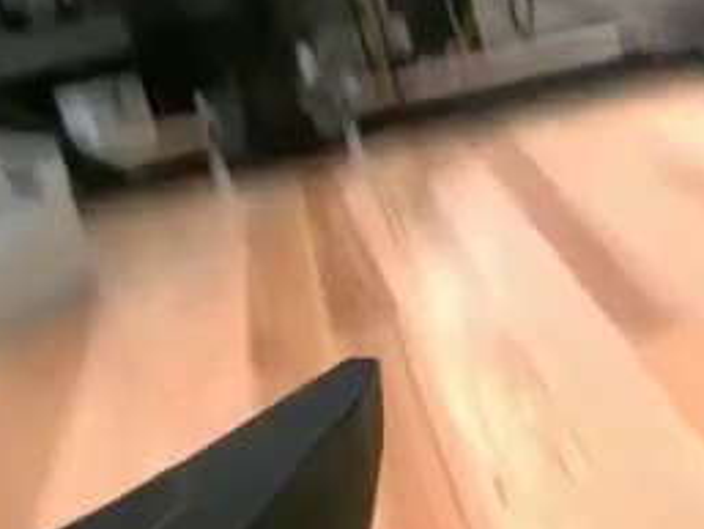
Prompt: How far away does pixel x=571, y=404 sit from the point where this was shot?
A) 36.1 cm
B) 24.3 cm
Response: A)

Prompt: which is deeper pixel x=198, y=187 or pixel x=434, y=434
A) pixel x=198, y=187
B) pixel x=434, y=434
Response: A)

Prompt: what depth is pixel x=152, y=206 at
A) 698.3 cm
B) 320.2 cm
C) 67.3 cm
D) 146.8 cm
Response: C)

